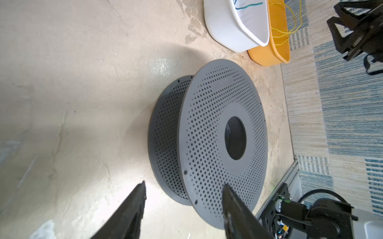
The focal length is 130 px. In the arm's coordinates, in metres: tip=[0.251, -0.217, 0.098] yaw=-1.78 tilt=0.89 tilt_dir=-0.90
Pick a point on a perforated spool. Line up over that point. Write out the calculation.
Perforated spool: at (206, 124)
Where the gripper would land: (137, 172)
Error right in the picture ~ 0.047 m
Error up in the picture ~ 0.050 m
Picture right, in the arm's axes = (cos(yaw), sin(yaw)) = (cos(-1.78), sin(-1.78)) = (-0.208, -0.978)
Picture up, in the arm's axes = (-sin(yaw), cos(yaw)) = (0.978, -0.208)
Move = error right * picture right + error up * picture up = 0.047 * (-0.208, -0.978) + 0.050 * (0.978, -0.208) = (0.039, -0.056) m
New position = tip + move = (0.251, -0.217) + (0.039, -0.056) = (0.290, -0.273) m
Length of the move = sqrt(0.039**2 + (-0.056)**2) = 0.068 m
Lined up to begin with (within 0.02 m)? 0.068 >= 0.02, so no
